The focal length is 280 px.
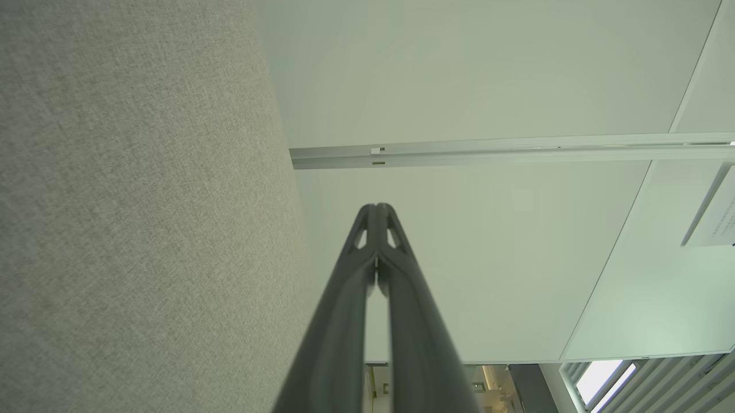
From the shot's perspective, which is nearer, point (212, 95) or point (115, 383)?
point (115, 383)

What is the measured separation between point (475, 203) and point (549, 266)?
1.144 feet

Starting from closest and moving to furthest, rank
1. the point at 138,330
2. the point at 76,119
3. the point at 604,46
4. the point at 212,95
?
the point at 76,119 < the point at 138,330 < the point at 212,95 < the point at 604,46

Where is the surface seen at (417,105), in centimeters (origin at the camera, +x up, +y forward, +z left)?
(21.1, 63.7, -11.0)

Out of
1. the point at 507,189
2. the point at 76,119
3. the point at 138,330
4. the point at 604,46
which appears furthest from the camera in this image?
the point at 507,189

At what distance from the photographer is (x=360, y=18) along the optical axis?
1.801ft

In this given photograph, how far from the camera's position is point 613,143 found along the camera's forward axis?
64.3cm

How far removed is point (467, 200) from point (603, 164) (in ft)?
1.091

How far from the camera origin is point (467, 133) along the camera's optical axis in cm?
66.2

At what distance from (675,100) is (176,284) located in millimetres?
921

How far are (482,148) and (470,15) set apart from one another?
28.7cm

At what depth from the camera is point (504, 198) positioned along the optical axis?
0.752 m

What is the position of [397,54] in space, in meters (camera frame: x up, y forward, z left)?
(0.299, 0.580, -0.058)

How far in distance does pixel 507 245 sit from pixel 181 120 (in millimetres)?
866

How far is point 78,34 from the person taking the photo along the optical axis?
116 millimetres

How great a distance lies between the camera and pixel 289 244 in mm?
375

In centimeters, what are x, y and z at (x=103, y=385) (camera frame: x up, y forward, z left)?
(-8.9, 12.5, 12.7)

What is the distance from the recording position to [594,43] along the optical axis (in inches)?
20.83

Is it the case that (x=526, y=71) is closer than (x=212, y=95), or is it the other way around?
(x=212, y=95)

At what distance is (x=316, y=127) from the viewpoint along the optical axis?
2.275 feet

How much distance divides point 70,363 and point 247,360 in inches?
6.32

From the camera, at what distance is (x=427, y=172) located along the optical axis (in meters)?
0.734
